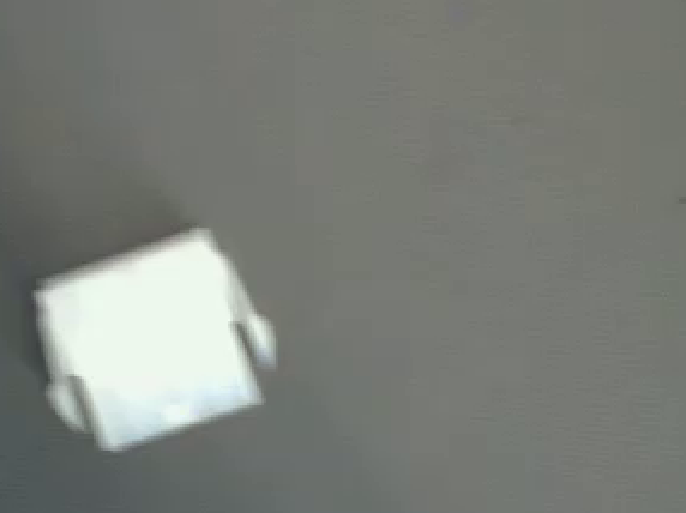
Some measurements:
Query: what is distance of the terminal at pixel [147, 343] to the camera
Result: roughly 19.8 centimeters
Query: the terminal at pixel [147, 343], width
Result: roughly 3.1 centimeters
